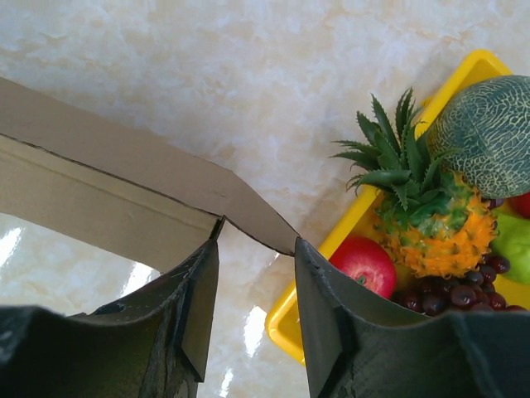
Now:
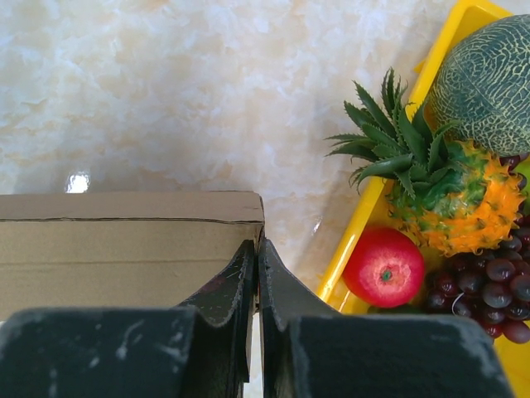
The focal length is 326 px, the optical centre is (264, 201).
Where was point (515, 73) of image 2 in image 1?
[511, 122]
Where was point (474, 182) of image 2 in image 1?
[459, 209]
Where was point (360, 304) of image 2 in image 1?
hidden
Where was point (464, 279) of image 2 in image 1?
[428, 299]
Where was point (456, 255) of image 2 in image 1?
[425, 277]
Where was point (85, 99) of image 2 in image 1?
[106, 47]
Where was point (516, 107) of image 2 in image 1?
[506, 153]
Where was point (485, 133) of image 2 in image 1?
[474, 171]
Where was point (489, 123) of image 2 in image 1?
[479, 162]
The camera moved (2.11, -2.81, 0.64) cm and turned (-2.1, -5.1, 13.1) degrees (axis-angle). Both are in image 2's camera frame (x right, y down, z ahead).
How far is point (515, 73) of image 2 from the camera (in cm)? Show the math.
In image 1: (511, 122)
Lens distortion: small
Without the rotation = (511, 122) rotated by (2.1, 5.1, -13.1) degrees = (535, 41)
Shift in y = 41 - 73 = -32 px
Pixels from centre = 41 - 201 = -160 px
Depth = (focal length · move down - pixels from centre · move ahead) / shift = (326 · (-2.81) - (-160) · 0.64) / (-32) = (-916.06 - (-102.4)) / (-32) = -813.66 / (-32) = 25.4 cm
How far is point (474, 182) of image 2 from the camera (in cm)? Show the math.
In image 1: (459, 209)
Lens distortion: small
Without the rotation = (459, 209) rotated by (2.1, 5.1, -13.1) degrees = (496, 147)
Shift in y = 147 - 182 = -35 px
Pixels from centre = 147 - 201 = -54 px
Depth = (focal length · move down - pixels from centre · move ahead) / shift = (326 · (-2.81) - (-54) · 0.64) / (-35) = (-916.06 - (-34.56)) / (-35) = -881.5 / (-35) = 25.2 cm
